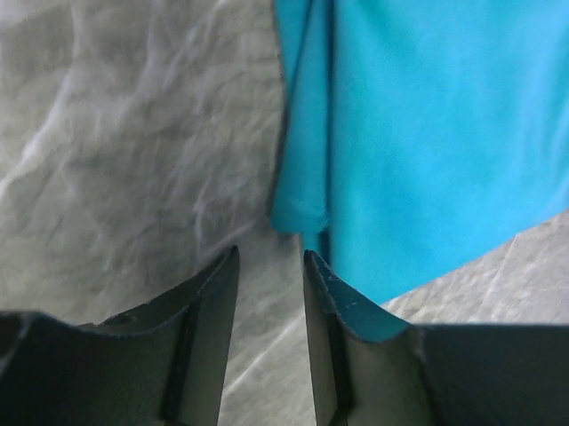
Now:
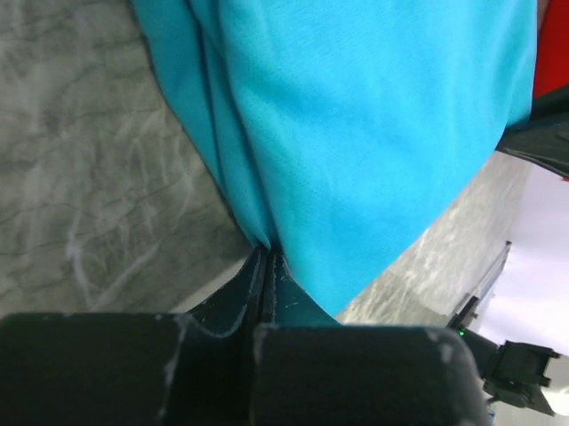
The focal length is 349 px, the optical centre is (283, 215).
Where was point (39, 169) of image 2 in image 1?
[195, 140]
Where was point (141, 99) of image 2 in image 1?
[270, 102]
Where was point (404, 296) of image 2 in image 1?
hidden
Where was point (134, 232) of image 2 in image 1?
[243, 205]
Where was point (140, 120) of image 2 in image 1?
[265, 117]
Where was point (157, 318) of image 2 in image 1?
on the gripper
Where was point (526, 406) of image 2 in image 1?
out of view
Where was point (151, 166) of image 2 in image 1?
[266, 154]
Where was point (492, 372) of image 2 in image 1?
out of view
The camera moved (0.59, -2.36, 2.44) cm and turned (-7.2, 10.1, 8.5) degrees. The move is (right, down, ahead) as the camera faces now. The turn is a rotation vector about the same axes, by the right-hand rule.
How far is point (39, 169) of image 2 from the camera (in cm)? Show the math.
In image 1: (195, 140)
Lens distortion: small
Without the rotation = (195, 140) rotated by (7.2, -10.1, -8.5) degrees = (106, 106)
Shift in x = 106 − 39 = 67 px
Pixels from centre = 106 − 283 = -177 px
Depth = (focal length × move right − pixels from centre × move ahead) ÷ shift = (349 × 0.59 − (-177) × 2.44) ÷ 67 = (205.91 − (-431.88)) ÷ 67 = 637.79 ÷ 67 = 9.5 cm
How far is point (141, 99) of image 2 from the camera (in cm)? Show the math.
In image 1: (270, 102)
Lens distortion: small
Without the rotation = (270, 102) rotated by (7.2, -10.1, -8.5) degrees = (184, 56)
Shift in x = 184 − 141 = 43 px
Pixels from centre = 184 − 283 = -99 px
Depth = (focal length × move right − pixels from centre × move ahead) ÷ shift = (349 × 0.59 − (-99) × 2.44) ÷ 43 = (205.91 − (-241.56)) ÷ 43 = 447.47 ÷ 43 = 10.4 cm
